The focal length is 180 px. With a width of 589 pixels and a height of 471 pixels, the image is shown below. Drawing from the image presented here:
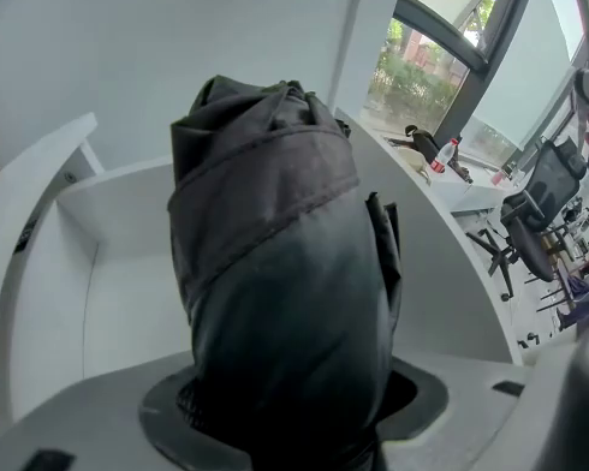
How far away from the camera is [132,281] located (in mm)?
146

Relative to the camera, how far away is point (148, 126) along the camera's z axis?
1.130 feet

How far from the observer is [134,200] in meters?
0.14

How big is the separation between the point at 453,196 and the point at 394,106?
707 millimetres

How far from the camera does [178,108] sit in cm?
34.3

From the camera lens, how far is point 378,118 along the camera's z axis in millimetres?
940

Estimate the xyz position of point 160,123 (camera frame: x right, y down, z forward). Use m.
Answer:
(-0.324, -0.283, 0.351)

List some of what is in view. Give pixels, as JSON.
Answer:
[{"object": "umbrella", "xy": [279, 246]}]

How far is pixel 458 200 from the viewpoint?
3.535 feet

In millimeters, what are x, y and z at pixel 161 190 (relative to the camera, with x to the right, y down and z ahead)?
(-120, -43, 142)

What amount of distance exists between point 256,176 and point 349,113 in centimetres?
54.6

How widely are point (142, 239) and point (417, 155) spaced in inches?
41.63

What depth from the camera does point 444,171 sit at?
0.90 meters

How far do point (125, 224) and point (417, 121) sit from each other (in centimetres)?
148.6

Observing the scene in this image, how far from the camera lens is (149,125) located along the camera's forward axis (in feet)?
1.13
